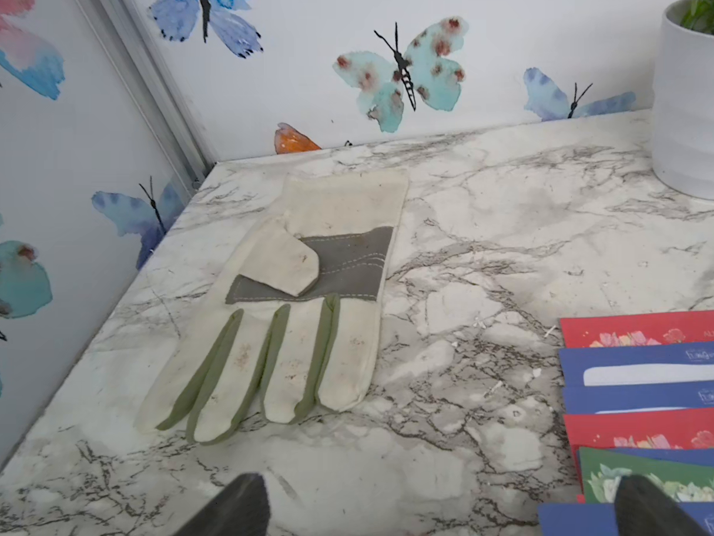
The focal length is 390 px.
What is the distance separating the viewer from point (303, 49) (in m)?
0.45

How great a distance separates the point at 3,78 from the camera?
38.6 cm

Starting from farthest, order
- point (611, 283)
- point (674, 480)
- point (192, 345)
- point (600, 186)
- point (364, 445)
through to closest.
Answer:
point (600, 186) > point (192, 345) > point (611, 283) > point (364, 445) > point (674, 480)

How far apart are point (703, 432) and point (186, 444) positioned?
267 millimetres

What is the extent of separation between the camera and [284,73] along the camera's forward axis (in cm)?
46.7

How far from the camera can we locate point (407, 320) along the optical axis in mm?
260

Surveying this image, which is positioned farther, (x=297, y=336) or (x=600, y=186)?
(x=600, y=186)

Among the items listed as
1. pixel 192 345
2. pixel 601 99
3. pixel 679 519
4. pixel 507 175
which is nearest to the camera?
pixel 679 519

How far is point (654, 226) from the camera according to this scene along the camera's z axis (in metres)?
0.26

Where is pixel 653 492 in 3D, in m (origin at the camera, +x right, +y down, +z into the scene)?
(0.061, 0.043, 0.071)

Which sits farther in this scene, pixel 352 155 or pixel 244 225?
pixel 352 155

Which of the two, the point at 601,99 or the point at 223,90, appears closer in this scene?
the point at 601,99

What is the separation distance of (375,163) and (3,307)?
12.64 inches

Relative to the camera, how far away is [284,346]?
26.5 centimetres

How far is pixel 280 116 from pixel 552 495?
46.0cm

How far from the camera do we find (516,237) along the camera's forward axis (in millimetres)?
289

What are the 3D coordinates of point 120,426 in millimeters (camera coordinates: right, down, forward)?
(-131, 85, 259)

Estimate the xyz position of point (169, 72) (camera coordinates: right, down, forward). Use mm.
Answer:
(-199, -202, 485)

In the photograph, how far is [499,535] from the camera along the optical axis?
0.16 meters

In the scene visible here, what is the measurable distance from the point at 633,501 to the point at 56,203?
480 millimetres

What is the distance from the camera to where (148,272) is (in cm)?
36.4

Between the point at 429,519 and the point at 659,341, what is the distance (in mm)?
156

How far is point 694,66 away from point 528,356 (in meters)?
0.20
